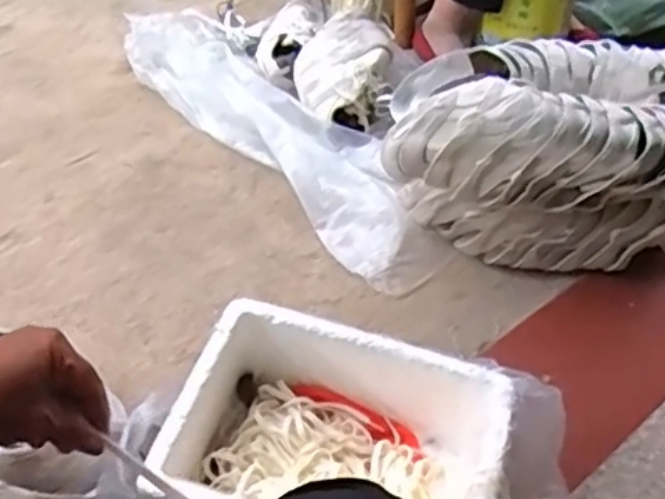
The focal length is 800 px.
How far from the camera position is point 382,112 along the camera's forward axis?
4.639ft

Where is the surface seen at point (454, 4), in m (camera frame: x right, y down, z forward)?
(0.242, -0.486, 1.582)

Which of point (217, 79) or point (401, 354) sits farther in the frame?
point (217, 79)

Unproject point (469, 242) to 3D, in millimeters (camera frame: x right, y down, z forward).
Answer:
(209, -11, 1206)

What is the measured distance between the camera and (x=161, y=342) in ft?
3.703

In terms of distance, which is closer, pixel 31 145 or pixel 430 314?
pixel 430 314

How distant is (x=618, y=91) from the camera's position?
1.190 metres

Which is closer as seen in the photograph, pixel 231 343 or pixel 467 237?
pixel 231 343

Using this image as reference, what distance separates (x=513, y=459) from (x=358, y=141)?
723 millimetres

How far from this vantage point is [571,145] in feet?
3.535

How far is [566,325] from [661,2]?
3.179ft

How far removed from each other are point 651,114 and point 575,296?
0.287 m

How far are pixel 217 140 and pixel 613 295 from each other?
28.76 inches

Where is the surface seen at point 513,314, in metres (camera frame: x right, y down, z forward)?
(0.263, 0.094, 1.144)

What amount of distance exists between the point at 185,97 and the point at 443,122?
55.0 cm

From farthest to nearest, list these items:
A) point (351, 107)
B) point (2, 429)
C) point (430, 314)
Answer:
point (351, 107), point (430, 314), point (2, 429)

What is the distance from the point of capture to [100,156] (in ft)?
4.658

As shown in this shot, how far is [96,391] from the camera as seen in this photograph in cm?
50.5

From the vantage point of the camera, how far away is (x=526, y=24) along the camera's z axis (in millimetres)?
1523

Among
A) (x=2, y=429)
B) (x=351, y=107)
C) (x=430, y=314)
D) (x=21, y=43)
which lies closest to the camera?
(x=2, y=429)

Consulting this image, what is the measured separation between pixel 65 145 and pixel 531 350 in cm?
88.4

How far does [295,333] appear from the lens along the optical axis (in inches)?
35.88

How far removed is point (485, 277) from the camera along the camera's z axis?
1198 mm
